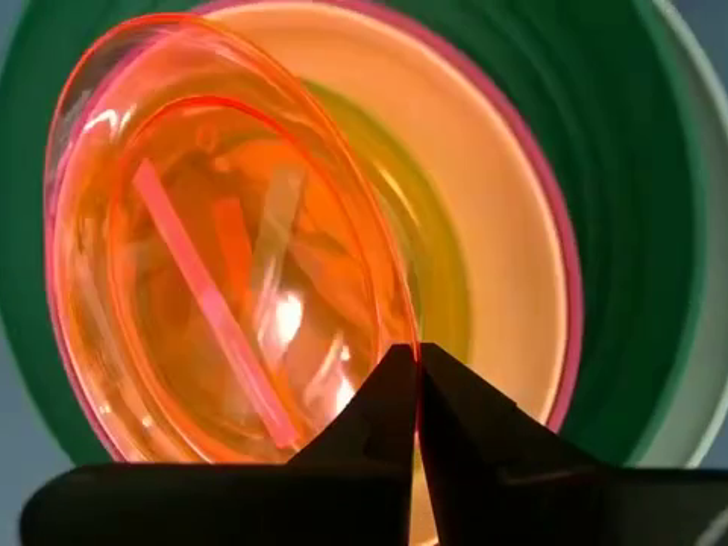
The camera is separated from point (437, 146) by 6 in.
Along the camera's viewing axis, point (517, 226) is 5 in out.
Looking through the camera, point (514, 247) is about 5 in away.
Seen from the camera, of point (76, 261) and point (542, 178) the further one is point (76, 261).
